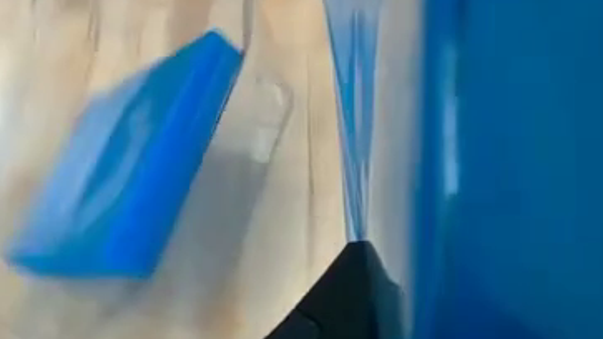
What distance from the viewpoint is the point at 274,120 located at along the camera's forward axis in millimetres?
399

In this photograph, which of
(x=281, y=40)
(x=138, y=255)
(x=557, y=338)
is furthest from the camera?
(x=281, y=40)

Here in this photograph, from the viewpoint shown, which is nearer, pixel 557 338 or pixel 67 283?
pixel 557 338

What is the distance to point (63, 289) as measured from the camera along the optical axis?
0.387 meters

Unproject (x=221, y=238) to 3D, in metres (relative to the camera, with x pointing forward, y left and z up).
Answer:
(0.365, 0.053, -0.046)

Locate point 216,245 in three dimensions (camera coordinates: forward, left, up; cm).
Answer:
(36.3, 5.6, -5.0)

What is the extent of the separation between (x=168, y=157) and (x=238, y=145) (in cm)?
9.3

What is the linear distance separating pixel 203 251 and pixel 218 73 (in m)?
0.121

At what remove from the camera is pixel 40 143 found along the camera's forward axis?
1.540 feet

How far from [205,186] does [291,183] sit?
0.066 m

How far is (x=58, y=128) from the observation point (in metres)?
0.471

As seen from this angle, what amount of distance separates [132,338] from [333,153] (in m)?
0.177

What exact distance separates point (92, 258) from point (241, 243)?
0.091 meters

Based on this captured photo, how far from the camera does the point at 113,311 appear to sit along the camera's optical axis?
1.194 feet

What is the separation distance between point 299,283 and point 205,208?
0.306ft

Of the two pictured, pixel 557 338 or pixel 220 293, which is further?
pixel 220 293

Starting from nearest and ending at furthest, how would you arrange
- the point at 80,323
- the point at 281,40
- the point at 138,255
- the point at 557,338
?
the point at 557,338
the point at 138,255
the point at 80,323
the point at 281,40

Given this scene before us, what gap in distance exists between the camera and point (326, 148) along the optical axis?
0.372 metres

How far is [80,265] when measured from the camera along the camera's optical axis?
1.048ft

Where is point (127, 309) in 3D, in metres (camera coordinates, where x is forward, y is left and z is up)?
(0.361, 0.114, -0.093)

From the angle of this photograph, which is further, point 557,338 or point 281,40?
point 281,40

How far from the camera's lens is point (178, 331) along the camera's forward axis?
34.2cm

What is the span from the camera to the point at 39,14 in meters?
0.565
